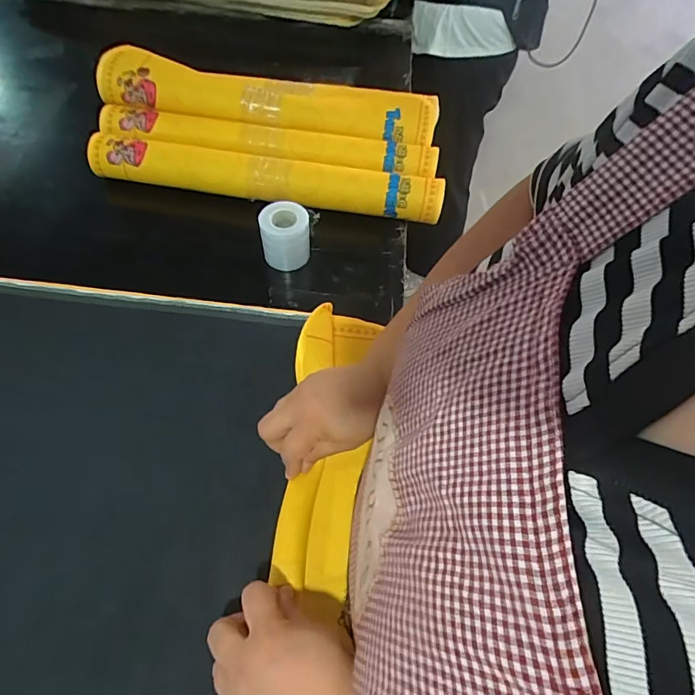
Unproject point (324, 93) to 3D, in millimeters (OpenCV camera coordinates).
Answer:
(-37, -413, 731)

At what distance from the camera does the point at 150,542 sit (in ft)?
1.398

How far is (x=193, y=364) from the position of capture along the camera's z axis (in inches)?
20.81

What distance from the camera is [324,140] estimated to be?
0.683 m

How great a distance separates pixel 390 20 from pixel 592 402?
110.1 centimetres

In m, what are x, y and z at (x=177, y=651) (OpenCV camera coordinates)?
(-0.138, 0.247, 0.366)

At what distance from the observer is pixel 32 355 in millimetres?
523

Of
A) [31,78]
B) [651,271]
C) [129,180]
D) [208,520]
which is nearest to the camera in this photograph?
[651,271]

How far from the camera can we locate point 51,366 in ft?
1.707

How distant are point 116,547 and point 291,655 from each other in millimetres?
218

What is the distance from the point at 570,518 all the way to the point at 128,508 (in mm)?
430

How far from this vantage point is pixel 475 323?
0.227m

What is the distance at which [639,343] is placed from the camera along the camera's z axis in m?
0.157

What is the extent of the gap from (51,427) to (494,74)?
1141 mm

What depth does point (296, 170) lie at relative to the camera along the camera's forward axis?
25.49 inches

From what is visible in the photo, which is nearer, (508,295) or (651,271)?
(651,271)

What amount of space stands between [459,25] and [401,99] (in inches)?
16.72

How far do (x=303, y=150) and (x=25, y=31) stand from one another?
0.791 metres

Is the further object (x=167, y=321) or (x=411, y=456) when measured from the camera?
(x=167, y=321)

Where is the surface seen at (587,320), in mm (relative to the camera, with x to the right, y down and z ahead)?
(96, -11, 180)

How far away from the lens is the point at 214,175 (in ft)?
2.140

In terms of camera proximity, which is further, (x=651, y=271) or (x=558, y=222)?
(x=558, y=222)

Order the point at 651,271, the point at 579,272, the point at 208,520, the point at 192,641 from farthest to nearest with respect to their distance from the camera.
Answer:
the point at 208,520, the point at 192,641, the point at 579,272, the point at 651,271
